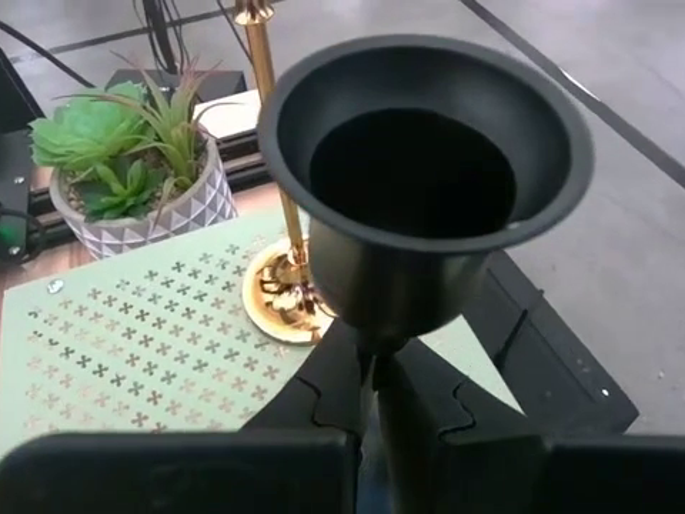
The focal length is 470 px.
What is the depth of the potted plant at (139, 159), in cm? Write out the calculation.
Physical size ≈ 12.5 cm
Edge pixels: (50, 188), (210, 137)
Size in pixels = √((210 − 50)² + (188 − 137)²) = 168 px
Depth = focal length × physical size / size in pixels = 470 × 12.5 / 168 = 35.0 cm
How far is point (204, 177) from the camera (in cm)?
34.5
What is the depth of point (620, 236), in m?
1.402
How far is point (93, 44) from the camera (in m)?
2.391
